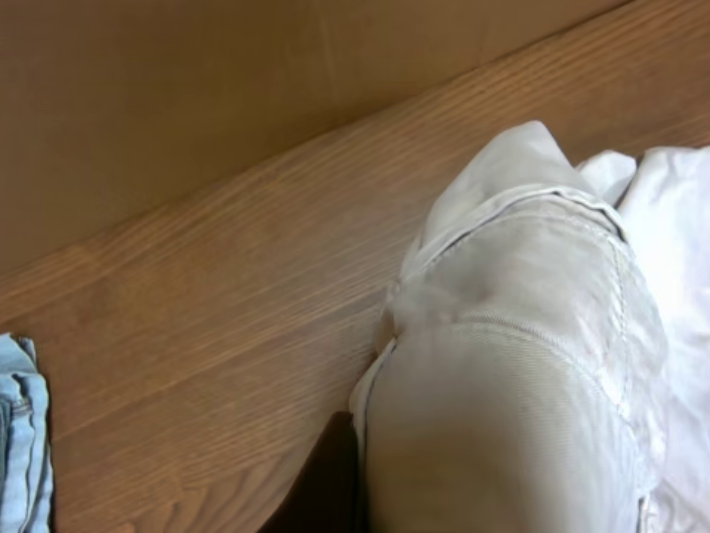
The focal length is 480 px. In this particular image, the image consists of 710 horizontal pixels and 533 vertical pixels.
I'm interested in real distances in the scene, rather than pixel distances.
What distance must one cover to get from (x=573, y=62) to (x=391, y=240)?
25.0 cm

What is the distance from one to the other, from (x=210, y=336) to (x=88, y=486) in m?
0.155

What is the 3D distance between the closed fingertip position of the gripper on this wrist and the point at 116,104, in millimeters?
308

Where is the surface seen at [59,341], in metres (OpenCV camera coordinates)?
(-0.265, 0.067, 0.442)

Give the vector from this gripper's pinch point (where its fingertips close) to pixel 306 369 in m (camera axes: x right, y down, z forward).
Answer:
(-0.044, 0.053, 0.313)

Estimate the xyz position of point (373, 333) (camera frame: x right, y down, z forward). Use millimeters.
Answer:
(16, 57, 409)

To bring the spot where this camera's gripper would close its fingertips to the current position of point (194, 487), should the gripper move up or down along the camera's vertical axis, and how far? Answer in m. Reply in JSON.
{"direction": "down", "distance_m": 0.146}

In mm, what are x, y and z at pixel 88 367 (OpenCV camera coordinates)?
(-235, 89, 433)

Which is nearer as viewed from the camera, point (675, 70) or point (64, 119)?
point (64, 119)

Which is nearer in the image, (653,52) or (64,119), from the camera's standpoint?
(64,119)

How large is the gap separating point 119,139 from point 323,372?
23.6 centimetres

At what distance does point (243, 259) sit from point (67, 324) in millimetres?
170

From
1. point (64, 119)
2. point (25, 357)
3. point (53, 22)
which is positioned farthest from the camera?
point (25, 357)

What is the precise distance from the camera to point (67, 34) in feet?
0.847

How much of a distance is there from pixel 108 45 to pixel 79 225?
0.215 m

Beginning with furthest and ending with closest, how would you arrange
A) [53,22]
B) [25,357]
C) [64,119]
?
[25,357] > [64,119] > [53,22]

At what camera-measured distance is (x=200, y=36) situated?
294mm

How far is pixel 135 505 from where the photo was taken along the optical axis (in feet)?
1.301

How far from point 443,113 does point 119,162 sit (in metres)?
0.284

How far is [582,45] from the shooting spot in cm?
45.6

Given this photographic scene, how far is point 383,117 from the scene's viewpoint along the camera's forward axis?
462mm

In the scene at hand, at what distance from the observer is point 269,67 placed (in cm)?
34.4

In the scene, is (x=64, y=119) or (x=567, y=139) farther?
(x=567, y=139)

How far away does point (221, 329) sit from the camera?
16.80 inches

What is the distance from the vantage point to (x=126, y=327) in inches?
17.25

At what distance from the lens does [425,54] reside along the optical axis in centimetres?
40.7

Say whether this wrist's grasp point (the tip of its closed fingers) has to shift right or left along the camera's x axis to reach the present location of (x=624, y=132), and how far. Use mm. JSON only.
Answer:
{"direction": "right", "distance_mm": 245}
